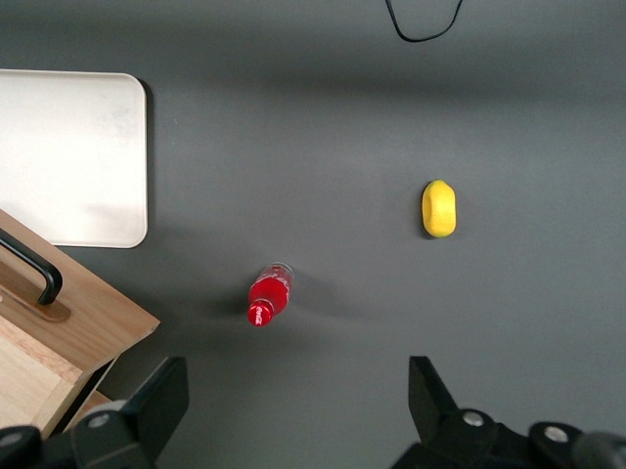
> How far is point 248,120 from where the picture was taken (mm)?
588 millimetres from the camera.
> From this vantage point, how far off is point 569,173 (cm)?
Its depth is about 59.5 centimetres.
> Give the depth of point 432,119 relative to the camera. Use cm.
It's about 58.7 centimetres away.
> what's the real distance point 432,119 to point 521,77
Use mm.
~152 millimetres
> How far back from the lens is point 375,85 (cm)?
58.2 centimetres from the camera.
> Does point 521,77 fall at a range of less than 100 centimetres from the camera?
yes
